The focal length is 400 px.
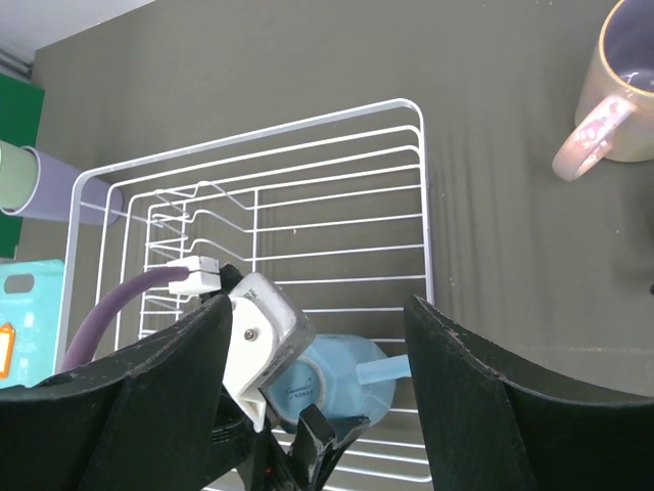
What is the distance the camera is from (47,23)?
0.700 m

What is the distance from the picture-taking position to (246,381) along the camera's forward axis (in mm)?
179

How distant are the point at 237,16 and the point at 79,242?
16.29 inches

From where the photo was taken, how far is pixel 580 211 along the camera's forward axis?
34.6cm

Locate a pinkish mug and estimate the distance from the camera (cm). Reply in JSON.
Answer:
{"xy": [618, 92], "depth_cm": 25.5}

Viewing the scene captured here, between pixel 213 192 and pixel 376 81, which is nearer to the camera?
pixel 376 81

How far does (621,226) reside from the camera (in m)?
0.332

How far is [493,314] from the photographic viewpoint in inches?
14.21

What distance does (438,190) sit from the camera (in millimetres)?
400

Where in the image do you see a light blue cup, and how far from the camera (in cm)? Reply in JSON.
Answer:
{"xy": [342, 384], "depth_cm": 27.7}

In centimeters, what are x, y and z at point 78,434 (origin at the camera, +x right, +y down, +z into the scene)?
(-3.5, 2.6, 5.6)

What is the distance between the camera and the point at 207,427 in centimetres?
11.8

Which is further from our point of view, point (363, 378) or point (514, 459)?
point (363, 378)

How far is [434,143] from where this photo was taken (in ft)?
1.345

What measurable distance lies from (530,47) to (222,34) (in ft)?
1.332

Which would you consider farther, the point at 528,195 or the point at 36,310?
the point at 36,310

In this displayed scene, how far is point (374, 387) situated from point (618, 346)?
0.203m

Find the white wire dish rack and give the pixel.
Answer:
(424, 205)

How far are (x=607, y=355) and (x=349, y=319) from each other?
0.225 metres

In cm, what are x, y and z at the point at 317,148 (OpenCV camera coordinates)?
(-1.1, -11.6, 46.7)
